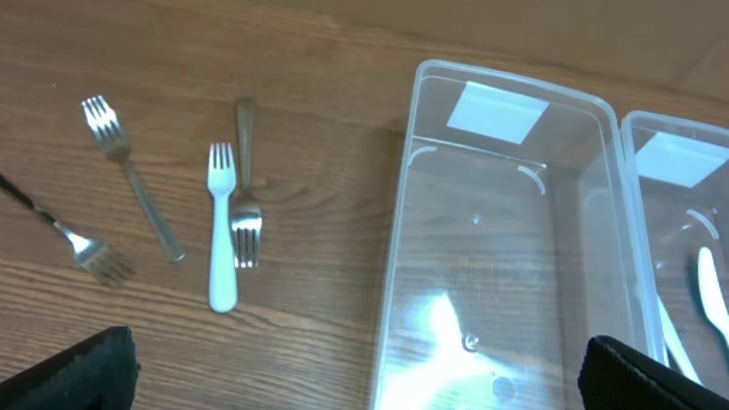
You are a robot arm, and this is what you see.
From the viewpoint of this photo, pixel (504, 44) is 0.570 m away.
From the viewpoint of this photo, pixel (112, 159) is 0.422 m away.
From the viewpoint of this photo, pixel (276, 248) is 0.405 m away.
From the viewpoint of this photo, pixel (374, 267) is 0.411 m away.
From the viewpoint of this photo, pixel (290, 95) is 0.493 m away.
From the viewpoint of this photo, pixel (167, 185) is 0.418 m away.
